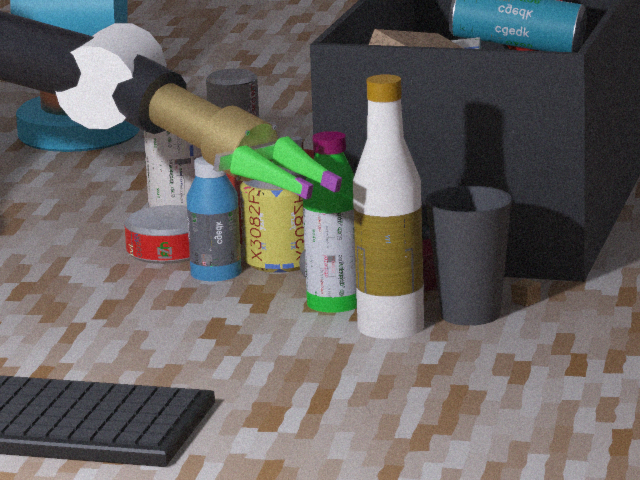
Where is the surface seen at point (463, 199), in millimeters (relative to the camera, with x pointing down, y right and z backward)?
(-37, 131, -2236)

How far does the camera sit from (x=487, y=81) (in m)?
2.269

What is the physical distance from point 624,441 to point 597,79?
47.1 centimetres

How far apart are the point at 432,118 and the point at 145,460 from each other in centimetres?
51.5

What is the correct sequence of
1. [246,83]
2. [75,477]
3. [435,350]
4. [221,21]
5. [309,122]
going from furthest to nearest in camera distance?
1. [221,21]
2. [309,122]
3. [246,83]
4. [435,350]
5. [75,477]

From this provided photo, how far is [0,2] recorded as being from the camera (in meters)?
3.459

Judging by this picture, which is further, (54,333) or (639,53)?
(639,53)

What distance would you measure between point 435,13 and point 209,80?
0.917ft

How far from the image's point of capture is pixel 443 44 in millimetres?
2399

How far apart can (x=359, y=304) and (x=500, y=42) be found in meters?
0.433

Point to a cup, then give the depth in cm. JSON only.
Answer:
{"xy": [469, 251], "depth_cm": 218.0}

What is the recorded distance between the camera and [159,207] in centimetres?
245.2

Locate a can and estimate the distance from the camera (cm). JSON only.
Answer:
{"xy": [521, 23], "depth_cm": 248.6}

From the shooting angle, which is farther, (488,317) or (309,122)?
(309,122)

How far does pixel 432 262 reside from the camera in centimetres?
229.1

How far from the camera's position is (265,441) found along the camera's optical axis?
1.985m

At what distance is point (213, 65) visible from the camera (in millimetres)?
3095

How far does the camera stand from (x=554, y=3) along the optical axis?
2.490 metres

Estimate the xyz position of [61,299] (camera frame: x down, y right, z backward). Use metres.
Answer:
(0.056, -0.243, -2.314)
